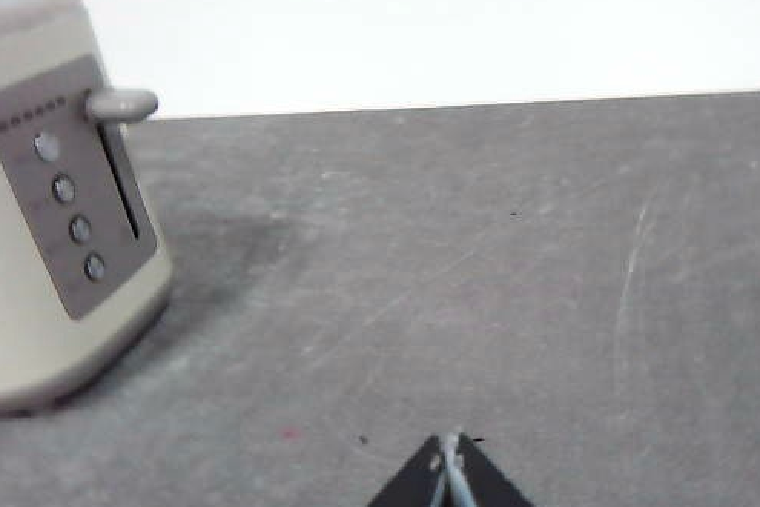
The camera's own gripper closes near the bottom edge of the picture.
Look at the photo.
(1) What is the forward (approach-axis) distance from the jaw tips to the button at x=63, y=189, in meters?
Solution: 0.224 m
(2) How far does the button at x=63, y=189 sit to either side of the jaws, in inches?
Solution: Left by 7.1 in
